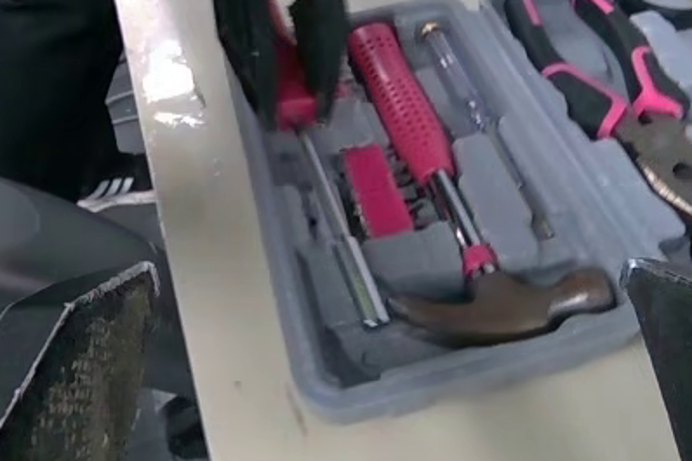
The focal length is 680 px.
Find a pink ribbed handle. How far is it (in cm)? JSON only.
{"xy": [407, 115], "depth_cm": 28.3}
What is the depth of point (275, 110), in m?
0.254
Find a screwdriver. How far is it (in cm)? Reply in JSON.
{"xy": [458, 80], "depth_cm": 30.1}
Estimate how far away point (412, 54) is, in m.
0.320
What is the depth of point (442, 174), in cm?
26.5
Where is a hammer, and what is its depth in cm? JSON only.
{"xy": [505, 310], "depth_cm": 22.5}
